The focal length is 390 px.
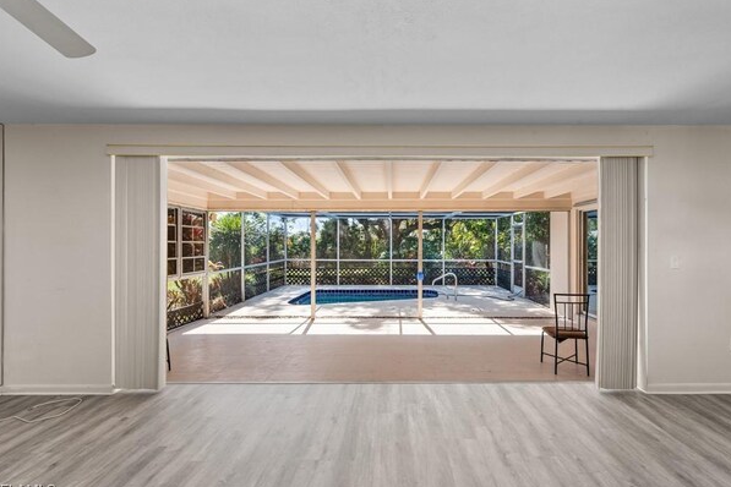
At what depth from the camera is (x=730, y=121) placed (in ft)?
11.5

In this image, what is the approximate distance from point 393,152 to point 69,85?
2.55 metres

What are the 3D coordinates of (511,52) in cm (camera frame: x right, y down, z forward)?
(84, -110, 222)

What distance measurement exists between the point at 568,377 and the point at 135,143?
4863 millimetres

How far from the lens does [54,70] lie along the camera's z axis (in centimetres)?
248

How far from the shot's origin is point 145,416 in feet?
10.2

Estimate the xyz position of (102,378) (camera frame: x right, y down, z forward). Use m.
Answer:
(-2.45, 1.26, 3.57)

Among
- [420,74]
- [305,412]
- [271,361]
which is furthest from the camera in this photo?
[271,361]

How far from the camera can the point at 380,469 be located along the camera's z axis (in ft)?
7.76

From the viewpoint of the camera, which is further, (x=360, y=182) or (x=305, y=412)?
(x=360, y=182)

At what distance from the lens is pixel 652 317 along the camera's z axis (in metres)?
3.59

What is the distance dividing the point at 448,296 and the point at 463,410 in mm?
6912

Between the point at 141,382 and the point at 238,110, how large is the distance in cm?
266

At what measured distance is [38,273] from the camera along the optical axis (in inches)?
141

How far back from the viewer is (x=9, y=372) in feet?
11.6

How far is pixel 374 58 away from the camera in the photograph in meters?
2.30

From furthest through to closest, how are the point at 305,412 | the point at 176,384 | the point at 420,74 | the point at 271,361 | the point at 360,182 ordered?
the point at 360,182
the point at 271,361
the point at 176,384
the point at 305,412
the point at 420,74

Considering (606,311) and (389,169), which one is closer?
(606,311)

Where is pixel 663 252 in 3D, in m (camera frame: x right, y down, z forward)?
(2.76, 0.09, 3.59)

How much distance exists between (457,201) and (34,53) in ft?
20.6

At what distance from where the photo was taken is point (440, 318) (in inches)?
281

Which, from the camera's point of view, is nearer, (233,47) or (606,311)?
(233,47)

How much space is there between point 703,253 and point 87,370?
5824mm
